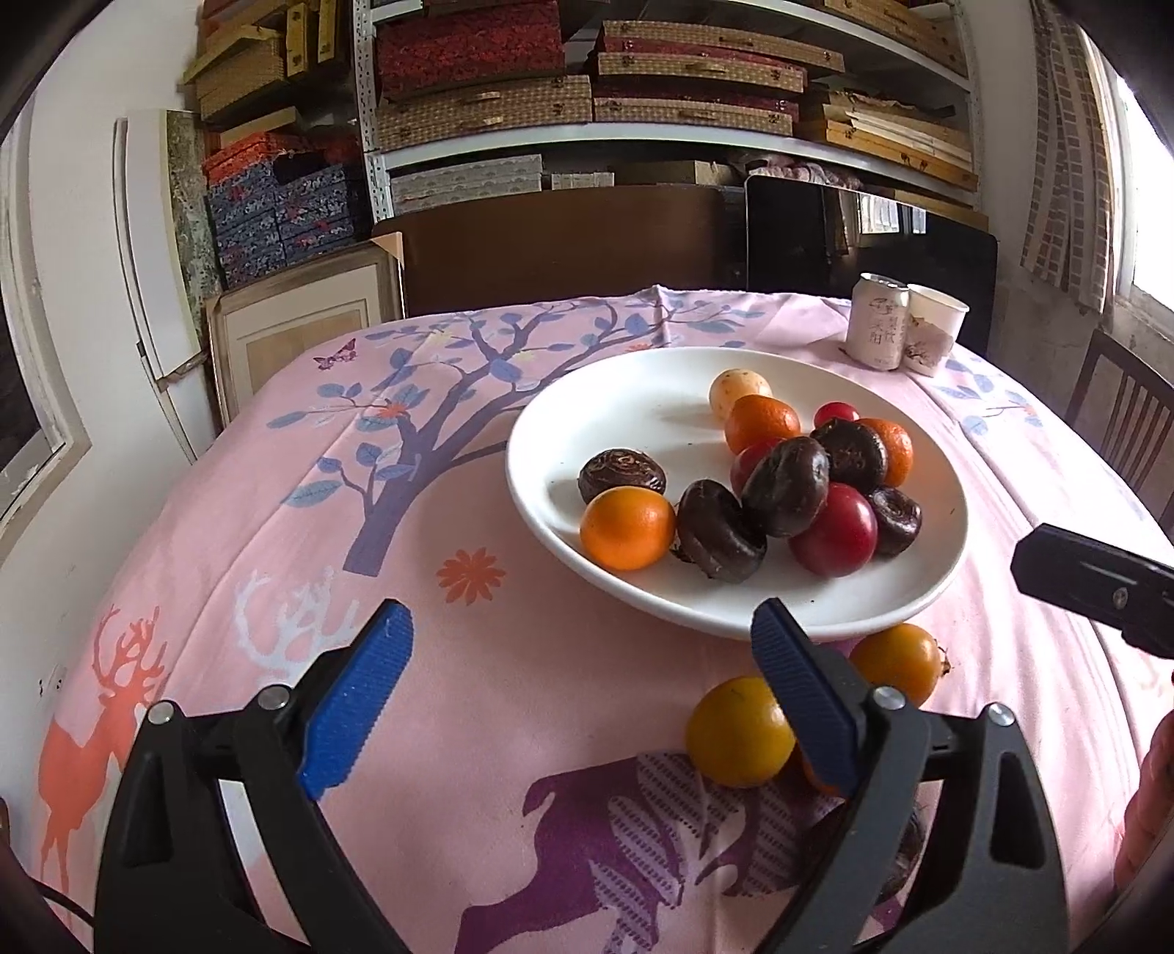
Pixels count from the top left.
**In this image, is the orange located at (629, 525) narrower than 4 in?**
Yes.

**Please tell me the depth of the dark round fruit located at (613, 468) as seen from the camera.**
It's about 8.4 in away.

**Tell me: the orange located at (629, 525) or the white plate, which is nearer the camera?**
The orange is nearer the lens.

